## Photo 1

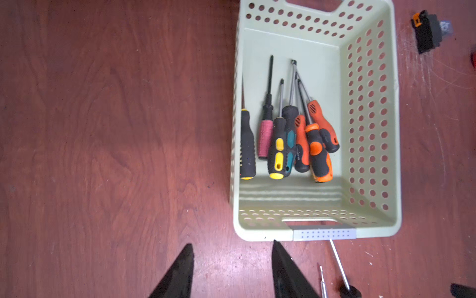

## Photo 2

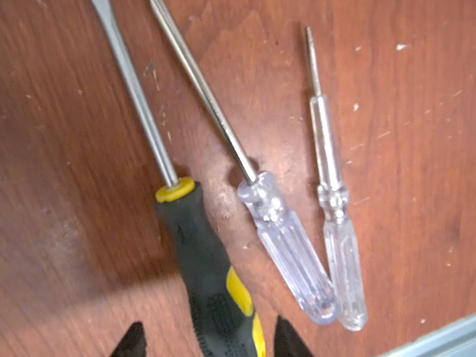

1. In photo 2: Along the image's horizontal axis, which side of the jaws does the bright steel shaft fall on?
Left
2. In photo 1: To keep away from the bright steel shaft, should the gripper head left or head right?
Left
